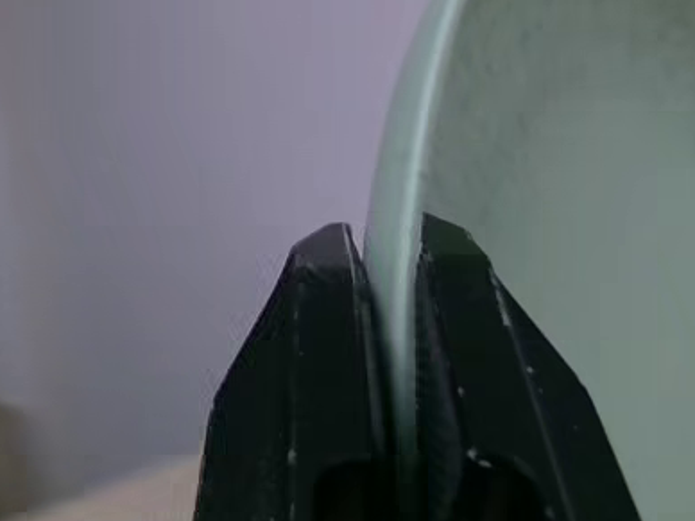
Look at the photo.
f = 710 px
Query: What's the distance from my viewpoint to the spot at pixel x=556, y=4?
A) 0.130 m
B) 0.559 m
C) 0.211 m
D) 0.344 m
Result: A
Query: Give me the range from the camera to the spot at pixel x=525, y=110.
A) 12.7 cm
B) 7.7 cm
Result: A
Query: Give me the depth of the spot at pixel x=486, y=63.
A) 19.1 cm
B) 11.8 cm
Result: B
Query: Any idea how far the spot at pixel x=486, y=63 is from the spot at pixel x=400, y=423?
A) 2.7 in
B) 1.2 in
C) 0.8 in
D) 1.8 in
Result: A
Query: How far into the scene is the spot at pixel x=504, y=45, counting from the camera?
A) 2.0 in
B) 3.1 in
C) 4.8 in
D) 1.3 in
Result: C
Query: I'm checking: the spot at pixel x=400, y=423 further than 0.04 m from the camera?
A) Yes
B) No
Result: A
